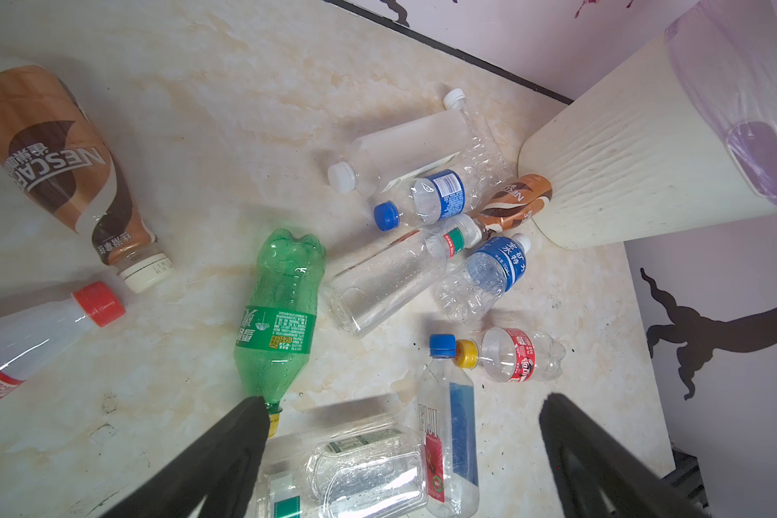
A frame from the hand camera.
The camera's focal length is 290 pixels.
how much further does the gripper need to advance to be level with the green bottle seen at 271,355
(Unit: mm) 110 mm.
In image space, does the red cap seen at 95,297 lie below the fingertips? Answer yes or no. No.
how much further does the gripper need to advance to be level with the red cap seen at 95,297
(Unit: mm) 117 mm.
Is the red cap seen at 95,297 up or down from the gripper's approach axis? Down.
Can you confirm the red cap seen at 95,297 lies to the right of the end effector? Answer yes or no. No.
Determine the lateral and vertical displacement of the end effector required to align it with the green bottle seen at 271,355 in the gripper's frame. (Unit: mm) Left: 102 mm, then down: 87 mm.
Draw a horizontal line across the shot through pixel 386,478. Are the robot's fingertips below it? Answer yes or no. No.
